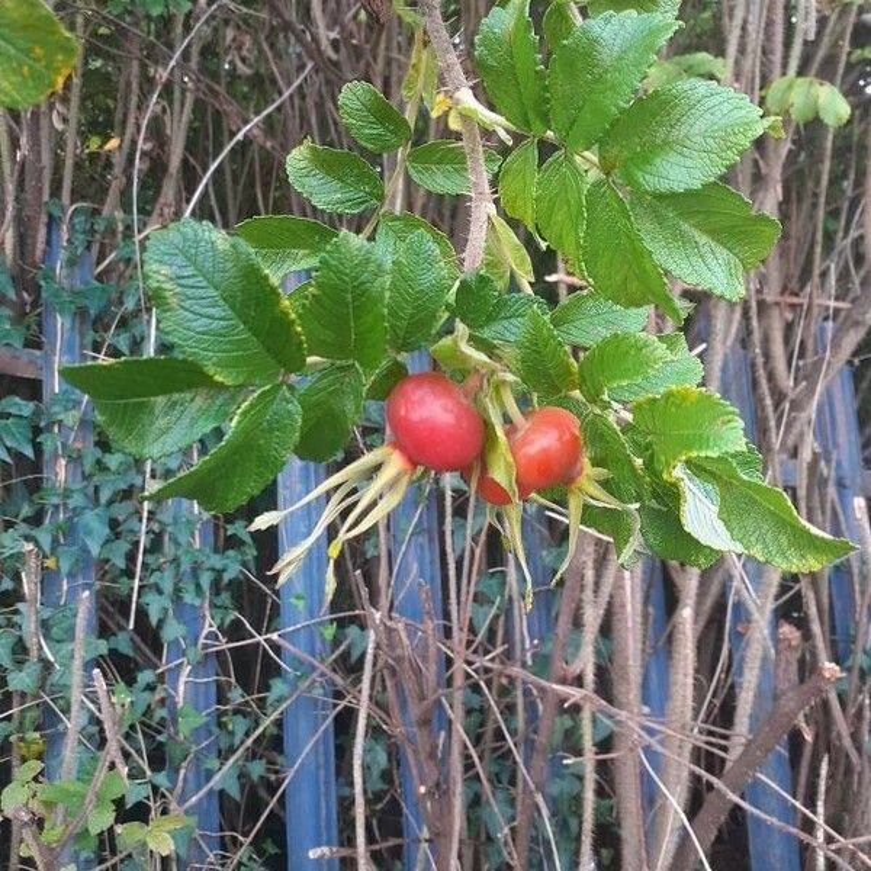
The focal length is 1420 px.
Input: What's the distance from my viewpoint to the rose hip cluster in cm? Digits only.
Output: 36.6
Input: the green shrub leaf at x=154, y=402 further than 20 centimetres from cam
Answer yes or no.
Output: Yes
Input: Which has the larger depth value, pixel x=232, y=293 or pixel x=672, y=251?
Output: pixel x=672, y=251
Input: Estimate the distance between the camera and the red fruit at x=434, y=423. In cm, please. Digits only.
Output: 36.3
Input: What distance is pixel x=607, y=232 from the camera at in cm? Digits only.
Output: 39.1
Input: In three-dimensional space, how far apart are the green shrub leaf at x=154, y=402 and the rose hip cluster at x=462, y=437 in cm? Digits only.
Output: 7.8
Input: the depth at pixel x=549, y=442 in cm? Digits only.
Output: 36.5
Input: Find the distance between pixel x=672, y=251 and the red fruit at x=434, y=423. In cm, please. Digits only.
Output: 9.6
